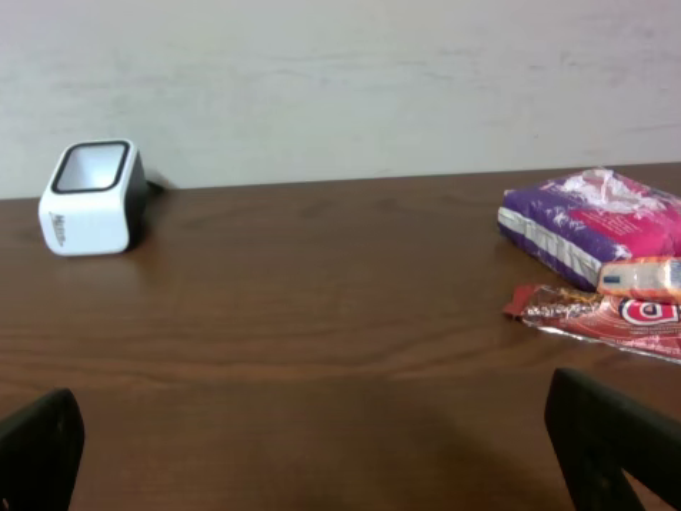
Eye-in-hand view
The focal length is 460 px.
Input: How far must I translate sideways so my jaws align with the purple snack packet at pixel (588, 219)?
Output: Right: 9.3 in
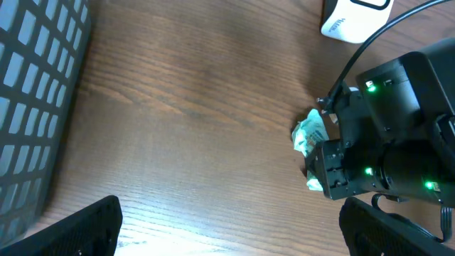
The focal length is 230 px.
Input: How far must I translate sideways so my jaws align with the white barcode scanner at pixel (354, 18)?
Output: Right: 7.7 in
